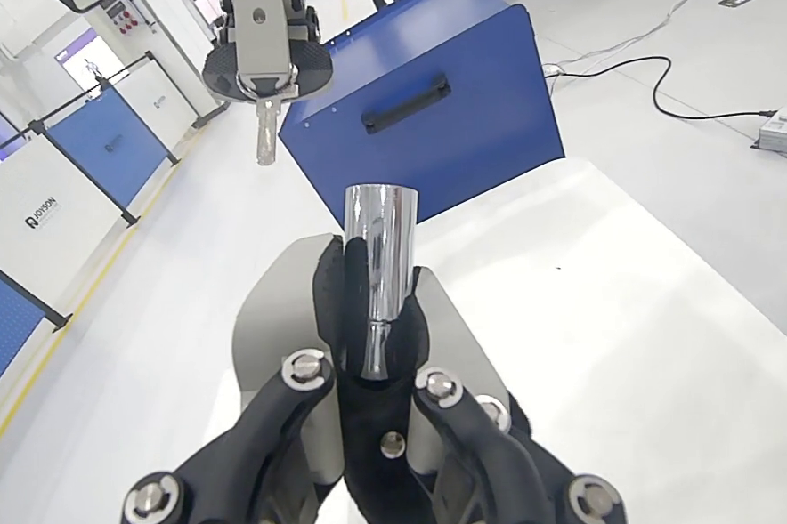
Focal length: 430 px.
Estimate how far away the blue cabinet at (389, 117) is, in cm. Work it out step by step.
Physical size ≈ 40.1 cm
Opposite edges: (296, 160), (536, 50)
Apparent size = √((536 − 296)² + (160 − 50)²) = 264 px
Depth = focal length × physical size / apparent size = 430 × 40.1 / 264 = 65.3 cm
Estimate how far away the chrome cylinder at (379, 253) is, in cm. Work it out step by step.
Physical size ≈ 5.0 cm
Opposite edges: (377, 377), (381, 183)
Apparent size = √((381 − 377)² + (377 − 183)²) = 194 px
Depth = focal length × physical size / apparent size = 430 × 5.0 / 194 = 11.1 cm
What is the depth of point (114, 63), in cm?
550.0
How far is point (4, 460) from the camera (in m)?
2.128
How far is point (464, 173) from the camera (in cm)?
71.9
